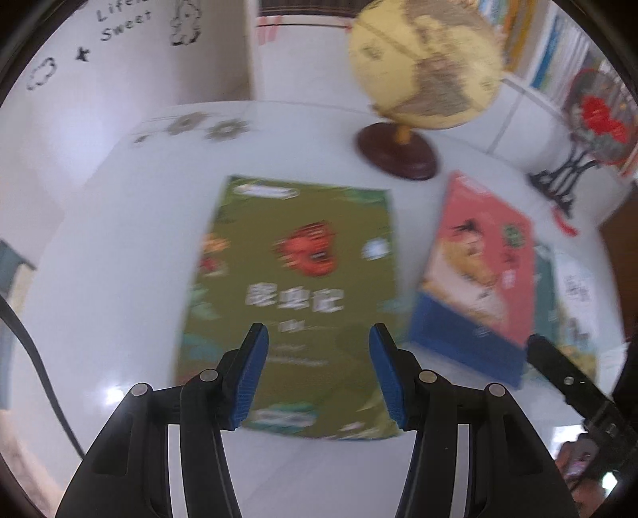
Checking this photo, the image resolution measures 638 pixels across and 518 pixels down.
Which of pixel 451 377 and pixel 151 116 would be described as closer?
pixel 451 377

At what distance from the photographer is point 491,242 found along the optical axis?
258 millimetres

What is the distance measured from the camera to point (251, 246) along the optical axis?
0.643 feet

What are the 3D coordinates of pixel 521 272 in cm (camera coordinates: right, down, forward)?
(27.1, 0.9, 24.1)

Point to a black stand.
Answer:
(564,175)

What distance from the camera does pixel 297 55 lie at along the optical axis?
0.309 meters

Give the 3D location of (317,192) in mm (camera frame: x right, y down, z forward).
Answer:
(1, -71, 231)

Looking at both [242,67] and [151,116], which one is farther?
[242,67]

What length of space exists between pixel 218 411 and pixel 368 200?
0.215 metres

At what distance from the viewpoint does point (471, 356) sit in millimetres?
196

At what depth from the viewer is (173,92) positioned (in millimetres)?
1180

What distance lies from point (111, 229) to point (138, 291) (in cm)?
12.5

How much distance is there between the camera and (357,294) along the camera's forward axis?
184 millimetres

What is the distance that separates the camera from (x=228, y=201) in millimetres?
214

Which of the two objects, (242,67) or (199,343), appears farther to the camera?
(242,67)

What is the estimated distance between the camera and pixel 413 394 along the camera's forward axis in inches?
2.74

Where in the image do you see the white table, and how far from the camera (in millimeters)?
(120, 247), 237 millimeters

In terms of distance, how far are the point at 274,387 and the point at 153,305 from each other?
0.511ft

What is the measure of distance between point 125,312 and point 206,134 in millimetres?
315
